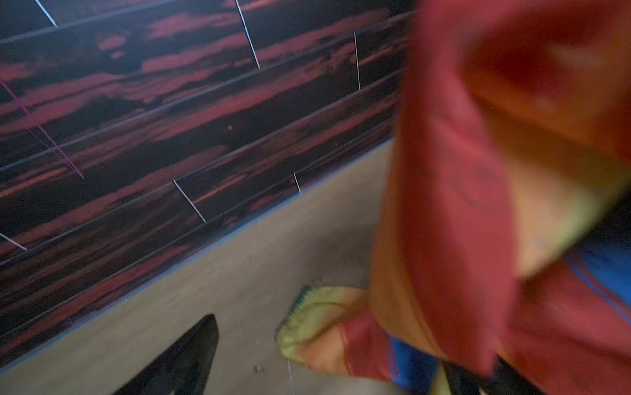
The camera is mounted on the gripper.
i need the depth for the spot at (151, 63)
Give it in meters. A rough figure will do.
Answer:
Approximately 0.33 m.
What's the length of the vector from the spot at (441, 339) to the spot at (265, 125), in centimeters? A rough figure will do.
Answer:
Approximately 46 cm.
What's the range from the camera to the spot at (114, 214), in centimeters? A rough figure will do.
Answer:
Approximately 38 cm.
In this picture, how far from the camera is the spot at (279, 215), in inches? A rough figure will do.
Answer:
Approximately 20 in.
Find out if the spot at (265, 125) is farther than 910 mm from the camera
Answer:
No.
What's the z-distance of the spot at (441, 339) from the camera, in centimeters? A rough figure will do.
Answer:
Approximately 8 cm.
